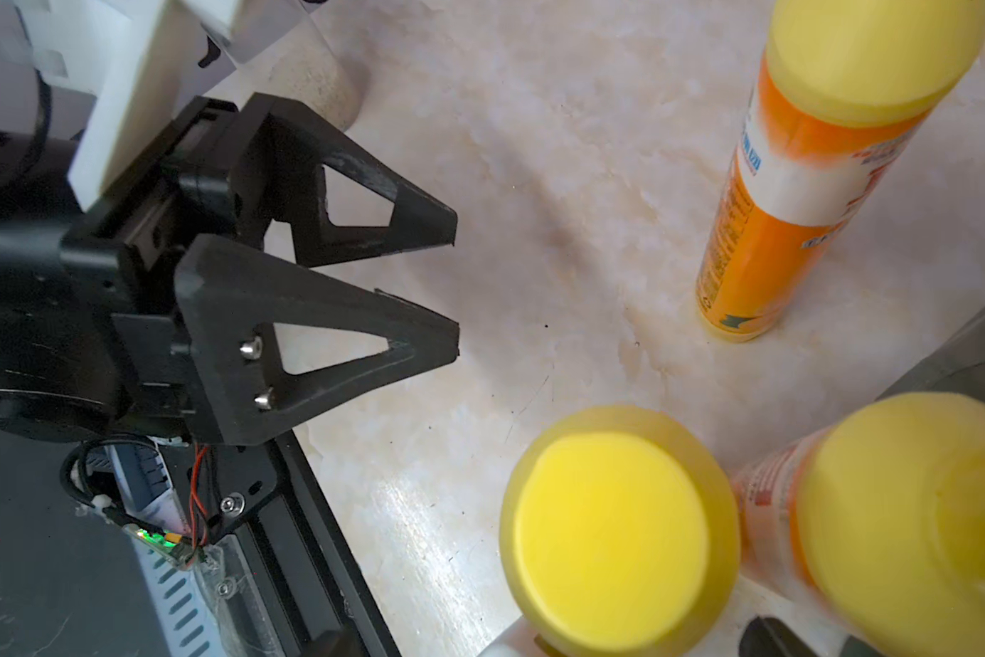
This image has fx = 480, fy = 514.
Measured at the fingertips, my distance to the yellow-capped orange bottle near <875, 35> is 15.5 centimetres.
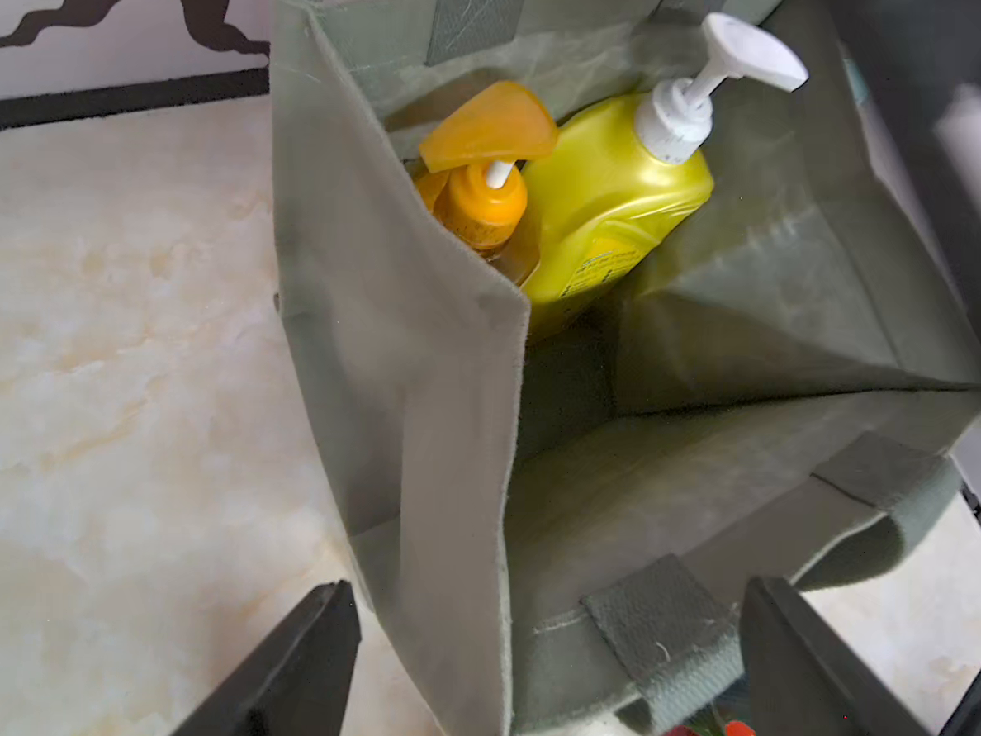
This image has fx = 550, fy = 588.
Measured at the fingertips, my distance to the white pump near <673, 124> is 22.6 centimetres.
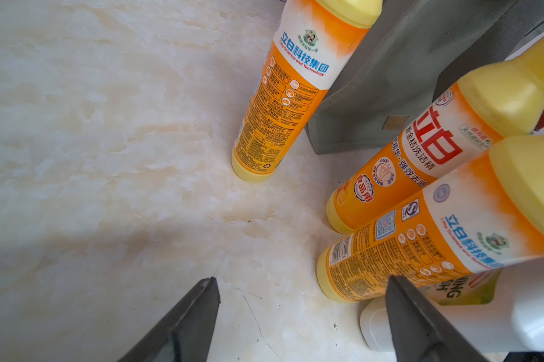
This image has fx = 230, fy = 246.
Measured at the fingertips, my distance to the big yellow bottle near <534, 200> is 10.4 centimetres.
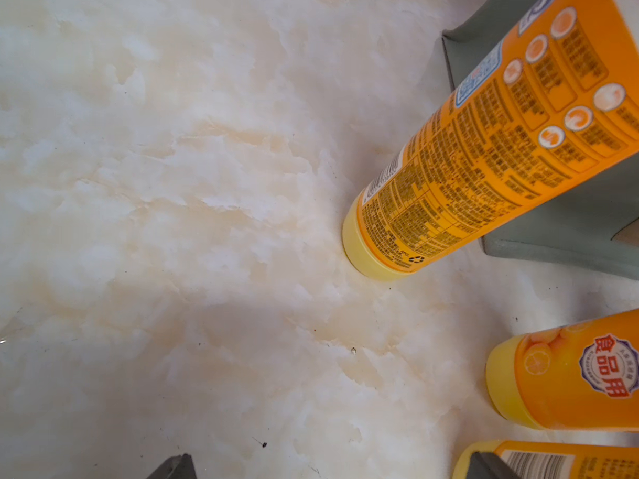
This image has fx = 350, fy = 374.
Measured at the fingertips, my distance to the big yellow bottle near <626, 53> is 12.6 centimetres.
